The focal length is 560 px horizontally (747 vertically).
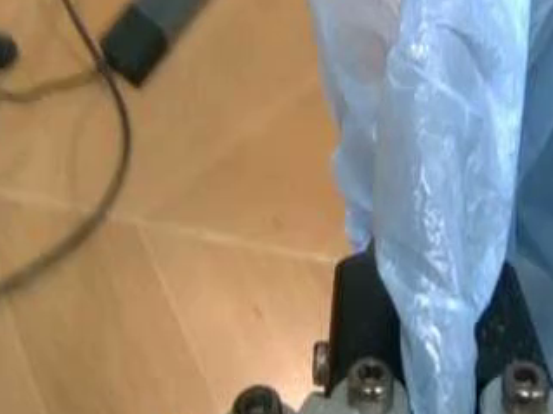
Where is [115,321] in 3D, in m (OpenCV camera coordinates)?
(-0.153, 0.085, 0.579)

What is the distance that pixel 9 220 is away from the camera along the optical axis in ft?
2.10

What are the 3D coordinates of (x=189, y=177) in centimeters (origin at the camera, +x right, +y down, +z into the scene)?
(-8.7, -2.3, 62.1)

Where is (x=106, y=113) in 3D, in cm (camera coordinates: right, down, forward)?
(-18.3, -7.7, 66.7)

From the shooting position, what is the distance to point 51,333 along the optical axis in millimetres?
586

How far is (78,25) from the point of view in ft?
2.34

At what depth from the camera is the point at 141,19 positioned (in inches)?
26.30

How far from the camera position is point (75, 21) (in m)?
0.71

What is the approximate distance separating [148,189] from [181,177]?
1.39 inches

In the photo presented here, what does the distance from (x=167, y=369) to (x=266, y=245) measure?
0.427 ft

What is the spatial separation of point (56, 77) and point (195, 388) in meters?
0.33

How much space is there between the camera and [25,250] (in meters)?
0.62

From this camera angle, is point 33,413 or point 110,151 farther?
point 110,151

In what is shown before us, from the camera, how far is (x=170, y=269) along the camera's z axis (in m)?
0.59

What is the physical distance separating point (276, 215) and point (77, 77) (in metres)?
0.27

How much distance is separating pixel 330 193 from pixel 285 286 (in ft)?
0.29

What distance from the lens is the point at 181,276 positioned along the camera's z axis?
58.4cm

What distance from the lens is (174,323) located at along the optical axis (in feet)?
1.86

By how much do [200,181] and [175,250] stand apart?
0.06 meters
